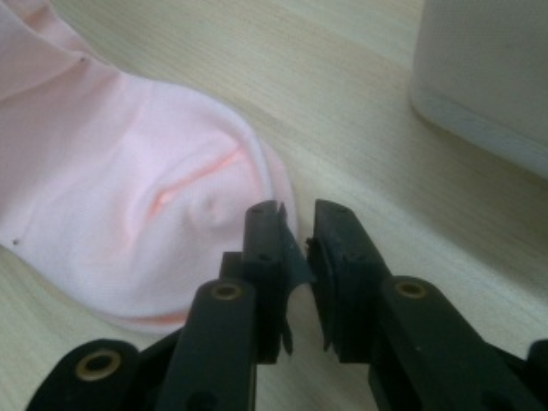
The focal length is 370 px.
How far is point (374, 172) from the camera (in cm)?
11.8
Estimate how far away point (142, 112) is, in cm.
13.2
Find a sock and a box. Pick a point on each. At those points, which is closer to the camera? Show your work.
Sock: pixel (96, 197), depth ≈ 12.2 cm
Box: pixel (524, 95), depth ≈ 8.7 cm
Compare the depths: 8.7 < 12.2
Closer to the camera: box
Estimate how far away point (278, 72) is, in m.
0.137
